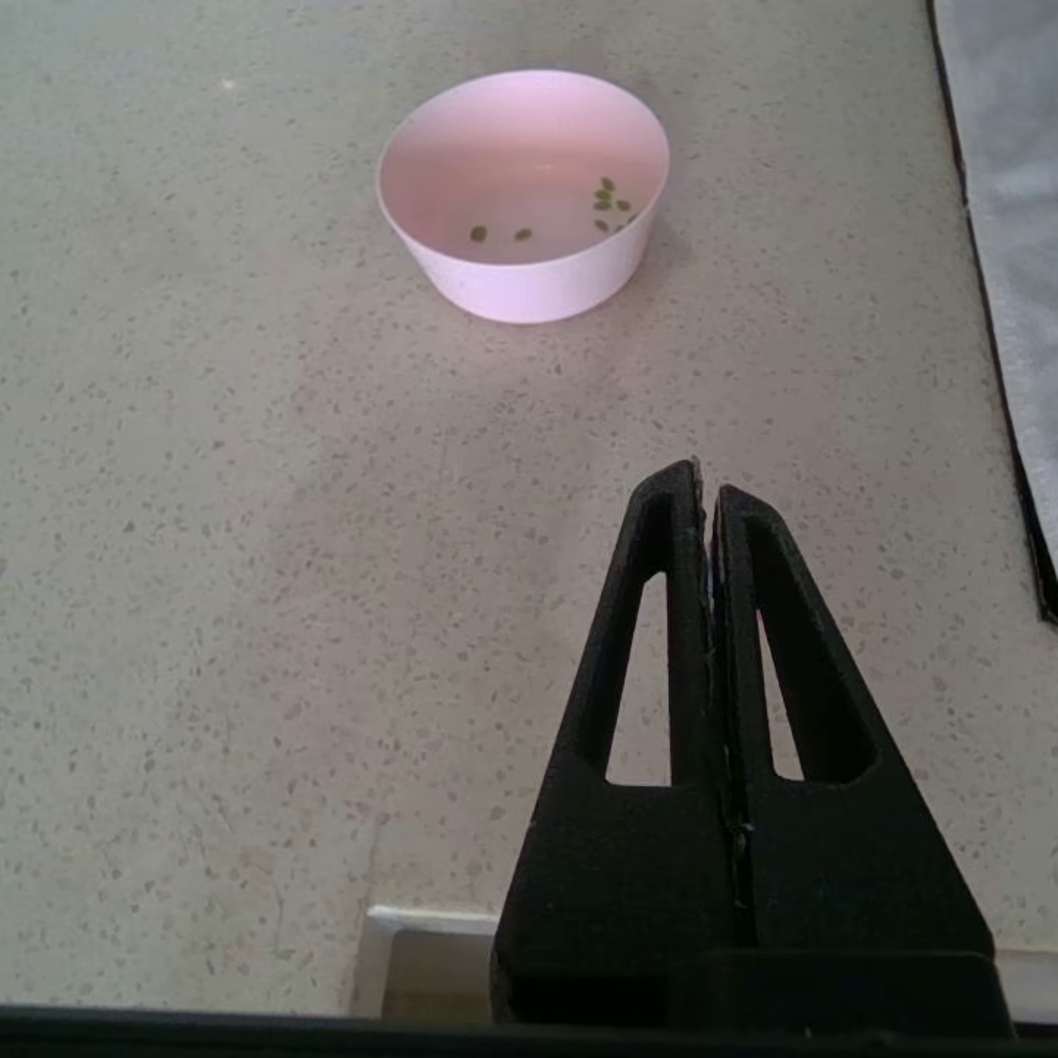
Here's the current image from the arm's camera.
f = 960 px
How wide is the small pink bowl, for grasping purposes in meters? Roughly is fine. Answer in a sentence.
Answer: Side to side, the width of the small pink bowl is about 0.12 metres.
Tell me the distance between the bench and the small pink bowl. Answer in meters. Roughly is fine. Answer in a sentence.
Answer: The straight-line distance between the bench and the small pink bowl is 0.19 metres.
